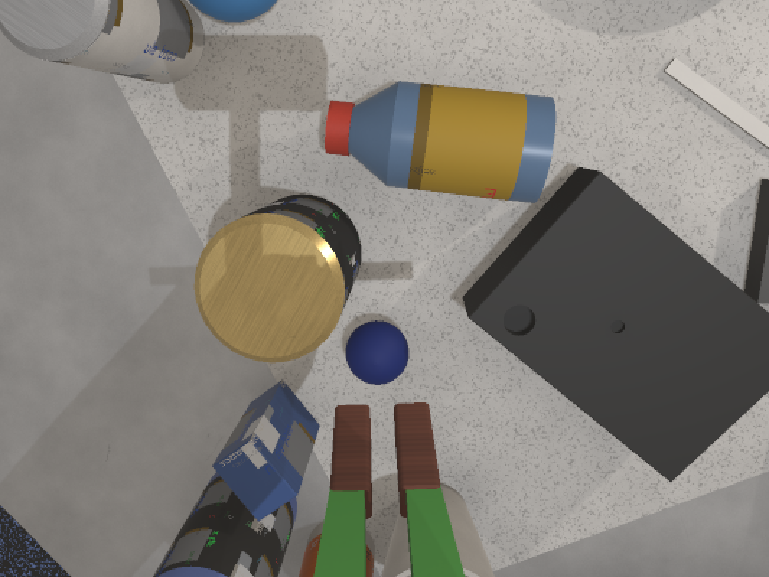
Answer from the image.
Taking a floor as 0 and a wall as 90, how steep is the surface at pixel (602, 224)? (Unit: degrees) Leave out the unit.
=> 0
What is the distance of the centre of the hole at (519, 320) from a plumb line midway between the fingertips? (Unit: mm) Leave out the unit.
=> 77
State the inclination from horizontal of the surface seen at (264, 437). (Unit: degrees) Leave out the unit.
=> 90
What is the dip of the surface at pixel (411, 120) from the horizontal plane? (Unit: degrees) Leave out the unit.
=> 16
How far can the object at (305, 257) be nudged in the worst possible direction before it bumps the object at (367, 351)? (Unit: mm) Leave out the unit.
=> 20
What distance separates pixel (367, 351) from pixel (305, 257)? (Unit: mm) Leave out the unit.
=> 103
